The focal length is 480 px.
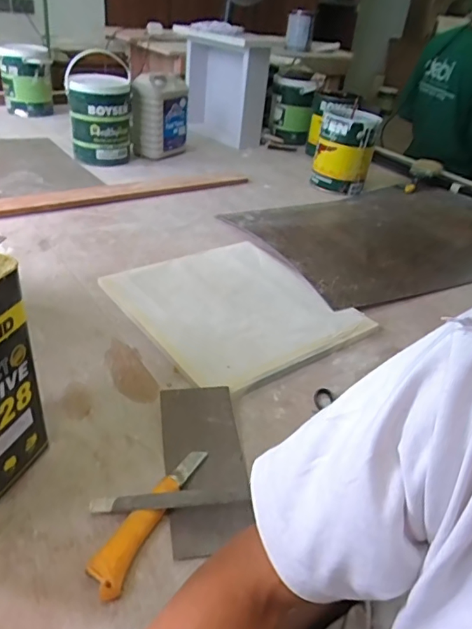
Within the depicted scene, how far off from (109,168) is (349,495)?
4.288 ft

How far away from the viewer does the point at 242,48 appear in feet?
4.968

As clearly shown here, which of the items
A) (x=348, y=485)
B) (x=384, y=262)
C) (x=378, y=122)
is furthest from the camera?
(x=378, y=122)

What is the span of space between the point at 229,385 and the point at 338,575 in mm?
395

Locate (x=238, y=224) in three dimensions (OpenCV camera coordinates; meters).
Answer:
(0.007, -0.208, 1.106)

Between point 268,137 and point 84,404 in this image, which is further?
point 268,137

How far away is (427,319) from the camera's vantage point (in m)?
0.899

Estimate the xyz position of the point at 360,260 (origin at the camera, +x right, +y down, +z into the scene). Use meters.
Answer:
(0.260, -0.114, 1.004)

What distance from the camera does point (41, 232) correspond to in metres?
1.003

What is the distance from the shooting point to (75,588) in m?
0.434

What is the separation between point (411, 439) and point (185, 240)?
882mm

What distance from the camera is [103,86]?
1.330 meters

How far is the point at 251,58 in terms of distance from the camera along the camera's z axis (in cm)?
142.9

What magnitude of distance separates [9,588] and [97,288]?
20.00 inches

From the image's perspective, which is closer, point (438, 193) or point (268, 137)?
point (438, 193)

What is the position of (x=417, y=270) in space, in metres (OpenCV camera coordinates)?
(0.389, -0.093, 1.027)

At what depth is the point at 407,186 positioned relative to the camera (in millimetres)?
1568

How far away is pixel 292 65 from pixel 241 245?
1251 mm

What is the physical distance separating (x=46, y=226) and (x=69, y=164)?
40.7 centimetres

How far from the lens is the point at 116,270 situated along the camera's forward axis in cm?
91.6

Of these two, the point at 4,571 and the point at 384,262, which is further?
the point at 384,262

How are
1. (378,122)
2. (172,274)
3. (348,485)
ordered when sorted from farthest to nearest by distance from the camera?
(378,122)
(172,274)
(348,485)

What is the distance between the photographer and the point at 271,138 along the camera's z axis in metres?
1.739
